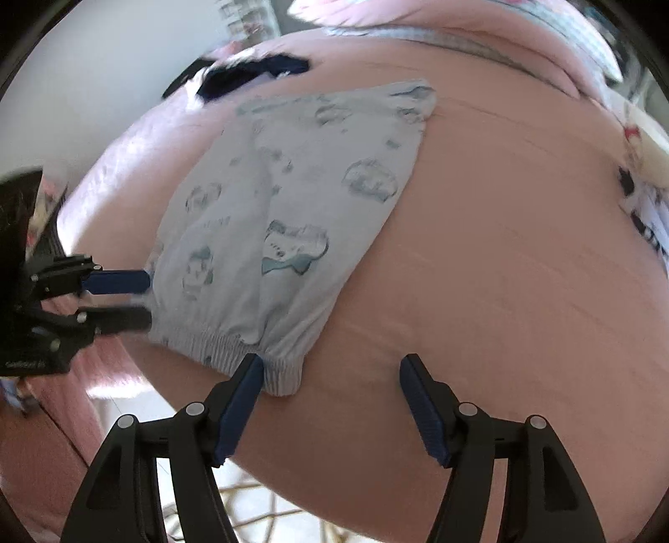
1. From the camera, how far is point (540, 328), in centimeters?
Roughly 11.9 centimeters.
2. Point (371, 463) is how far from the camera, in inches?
4.3 inches or so.
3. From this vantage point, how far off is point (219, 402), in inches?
Maybe 3.1 inches.
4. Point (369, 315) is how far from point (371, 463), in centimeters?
They're about 8.1 centimeters apart.
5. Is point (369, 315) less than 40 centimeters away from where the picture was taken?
yes
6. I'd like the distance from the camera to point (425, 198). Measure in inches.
The depth is 6.6 inches.
